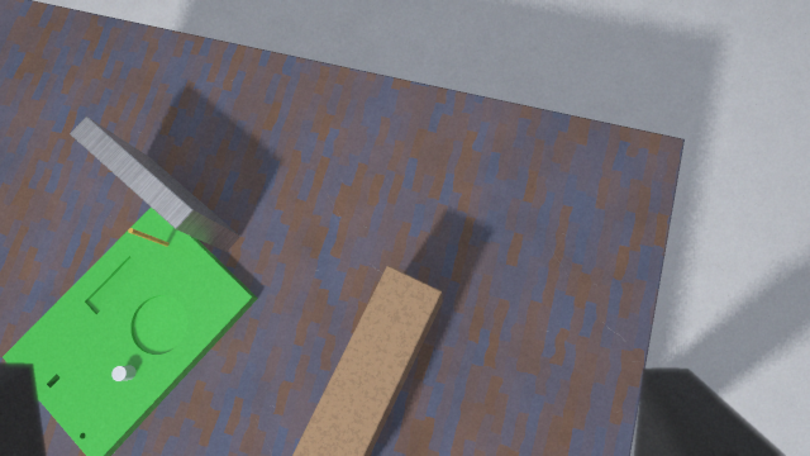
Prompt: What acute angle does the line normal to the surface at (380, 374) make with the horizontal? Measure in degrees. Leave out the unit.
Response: 90

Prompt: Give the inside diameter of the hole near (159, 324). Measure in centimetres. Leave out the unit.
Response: 5.4

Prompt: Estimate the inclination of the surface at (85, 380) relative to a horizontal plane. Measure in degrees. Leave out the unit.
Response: 0

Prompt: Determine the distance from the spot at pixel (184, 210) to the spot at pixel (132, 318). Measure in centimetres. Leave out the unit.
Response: 14.5

